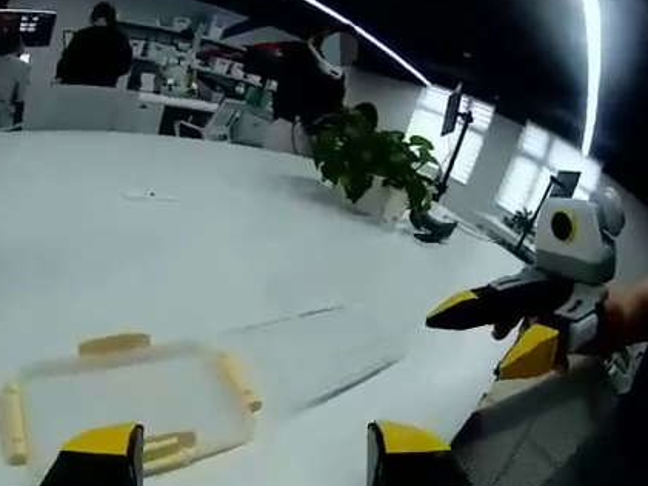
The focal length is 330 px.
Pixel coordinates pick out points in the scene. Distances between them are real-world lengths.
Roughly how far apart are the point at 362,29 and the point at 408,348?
18.225 ft

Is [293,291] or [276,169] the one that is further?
[276,169]

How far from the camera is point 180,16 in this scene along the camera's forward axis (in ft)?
12.913

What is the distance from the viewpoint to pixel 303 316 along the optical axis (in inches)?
15.08

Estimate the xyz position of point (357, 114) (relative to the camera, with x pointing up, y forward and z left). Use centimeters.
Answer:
(37.3, 89.9, -10.7)

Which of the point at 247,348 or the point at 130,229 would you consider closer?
the point at 247,348

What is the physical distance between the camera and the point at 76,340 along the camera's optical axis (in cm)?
20.9

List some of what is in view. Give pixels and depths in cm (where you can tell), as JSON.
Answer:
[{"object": "clear plastic food container", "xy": [128, 399]}, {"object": "white table", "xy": [94, 242], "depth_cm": 34.3}]

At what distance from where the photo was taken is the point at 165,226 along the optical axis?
446mm

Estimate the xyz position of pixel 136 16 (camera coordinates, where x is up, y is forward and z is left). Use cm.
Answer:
(359.7, 346.3, 261.4)

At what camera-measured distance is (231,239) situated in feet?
1.611

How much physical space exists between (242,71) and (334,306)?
5263 mm

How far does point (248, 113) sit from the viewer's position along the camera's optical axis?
2.862m

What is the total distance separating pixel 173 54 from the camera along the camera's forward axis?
409.8 cm

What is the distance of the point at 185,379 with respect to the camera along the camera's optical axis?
0.762 ft

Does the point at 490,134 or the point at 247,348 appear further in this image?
the point at 490,134

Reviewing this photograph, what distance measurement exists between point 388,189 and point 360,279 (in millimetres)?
420

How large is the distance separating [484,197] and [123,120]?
5.501m
